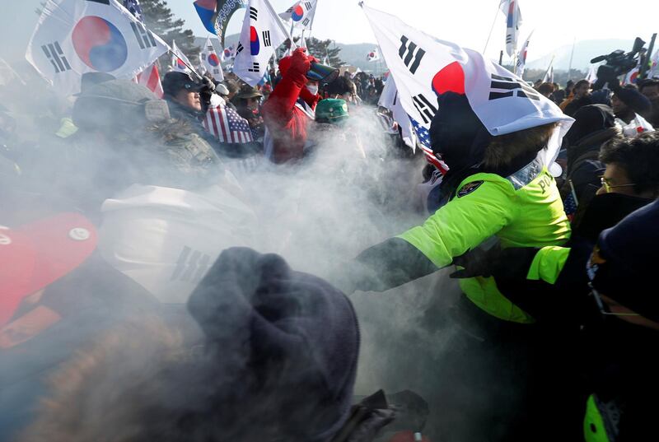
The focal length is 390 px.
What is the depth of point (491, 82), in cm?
120.7
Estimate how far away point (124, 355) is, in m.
0.662
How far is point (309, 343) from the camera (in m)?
0.642
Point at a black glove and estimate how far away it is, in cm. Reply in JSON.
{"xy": [496, 263], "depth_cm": 120.2}
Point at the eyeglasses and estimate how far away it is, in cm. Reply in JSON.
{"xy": [604, 306], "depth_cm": 89.9}
